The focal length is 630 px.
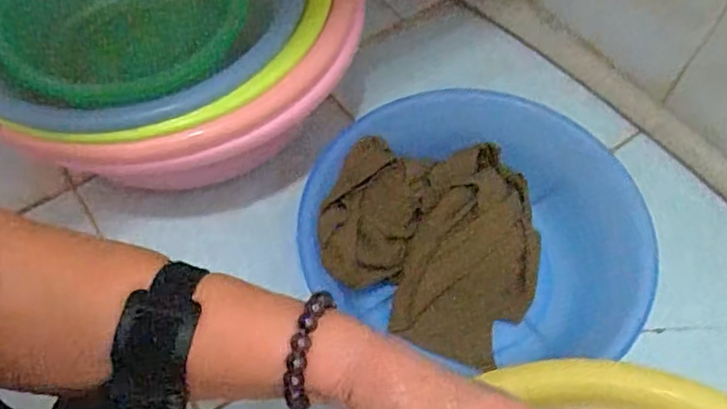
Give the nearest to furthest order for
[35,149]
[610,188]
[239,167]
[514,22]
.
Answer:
1. [35,149]
2. [610,188]
3. [239,167]
4. [514,22]

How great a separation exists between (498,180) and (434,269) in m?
0.11

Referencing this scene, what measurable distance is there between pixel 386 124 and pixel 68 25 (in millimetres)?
474

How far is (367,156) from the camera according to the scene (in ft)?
1.94

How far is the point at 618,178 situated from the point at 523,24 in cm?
32.4

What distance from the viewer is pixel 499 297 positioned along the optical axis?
0.60m

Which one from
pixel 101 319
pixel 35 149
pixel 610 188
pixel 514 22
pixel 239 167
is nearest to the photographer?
pixel 101 319

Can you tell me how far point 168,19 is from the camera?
0.84 metres

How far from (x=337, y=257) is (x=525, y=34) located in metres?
0.47

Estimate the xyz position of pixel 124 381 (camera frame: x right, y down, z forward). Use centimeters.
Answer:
(-11.2, 8.3, 29.4)

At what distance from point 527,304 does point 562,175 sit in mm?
135

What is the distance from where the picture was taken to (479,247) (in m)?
0.59

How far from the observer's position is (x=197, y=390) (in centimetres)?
30.2

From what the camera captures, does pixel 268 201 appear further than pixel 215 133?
Yes

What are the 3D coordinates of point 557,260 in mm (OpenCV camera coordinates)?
(191, 55, 616)

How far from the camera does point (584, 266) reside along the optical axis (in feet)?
1.93

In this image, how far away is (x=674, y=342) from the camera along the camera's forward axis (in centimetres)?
59.9

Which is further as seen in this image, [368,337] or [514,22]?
[514,22]

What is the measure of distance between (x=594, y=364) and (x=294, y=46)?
364 millimetres

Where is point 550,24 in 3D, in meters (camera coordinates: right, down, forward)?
(0.244, -0.235, 0.815)

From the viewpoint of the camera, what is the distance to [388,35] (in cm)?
81.4

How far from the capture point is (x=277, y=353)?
0.30 m

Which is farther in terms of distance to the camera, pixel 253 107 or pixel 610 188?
pixel 610 188
